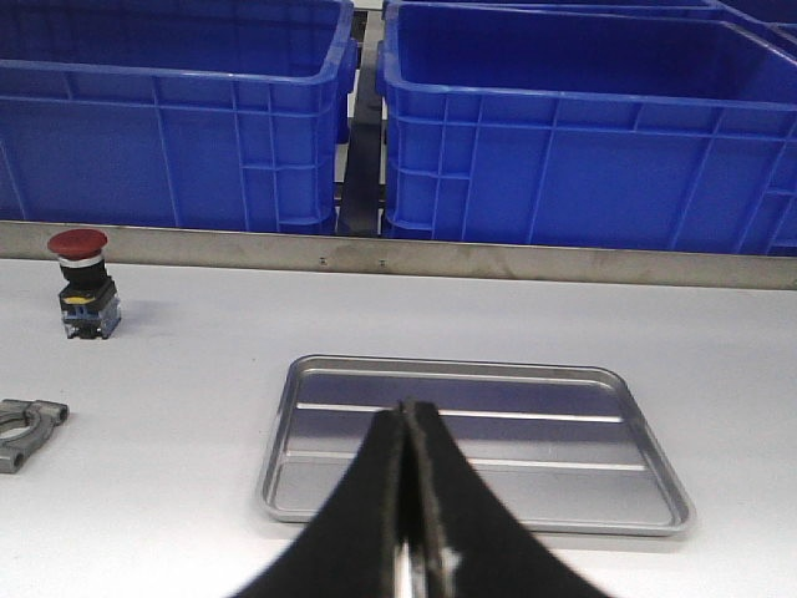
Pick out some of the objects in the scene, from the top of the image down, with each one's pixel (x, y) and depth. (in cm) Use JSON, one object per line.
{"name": "blue plastic bin", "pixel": [194, 113], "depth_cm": 51.2}
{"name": "blue plastic bin", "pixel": [506, 126], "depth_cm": 51.7}
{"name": "black and red cylinder", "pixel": [90, 302], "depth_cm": 44.7}
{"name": "gray metal wrench", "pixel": [39, 419], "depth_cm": 37.0}
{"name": "silver metal tray", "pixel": [564, 449], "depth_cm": 38.2}

